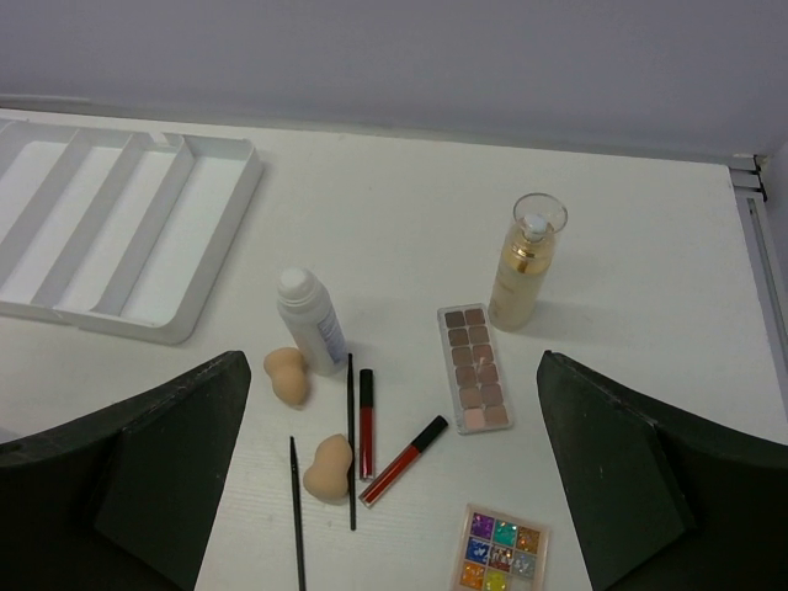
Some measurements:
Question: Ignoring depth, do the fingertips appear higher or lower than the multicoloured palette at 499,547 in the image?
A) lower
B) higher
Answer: B)

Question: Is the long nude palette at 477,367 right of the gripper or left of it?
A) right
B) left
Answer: A)

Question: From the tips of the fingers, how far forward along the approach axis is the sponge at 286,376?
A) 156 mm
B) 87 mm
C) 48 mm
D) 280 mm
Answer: A)

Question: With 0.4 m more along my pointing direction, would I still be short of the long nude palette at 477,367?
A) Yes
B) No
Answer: B)

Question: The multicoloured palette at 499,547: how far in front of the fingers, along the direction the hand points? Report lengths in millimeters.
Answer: 20 mm

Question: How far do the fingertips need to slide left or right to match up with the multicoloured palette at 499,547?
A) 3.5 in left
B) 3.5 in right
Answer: B)

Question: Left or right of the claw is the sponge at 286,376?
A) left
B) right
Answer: A)

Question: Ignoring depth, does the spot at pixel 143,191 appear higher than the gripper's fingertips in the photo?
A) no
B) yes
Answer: B)

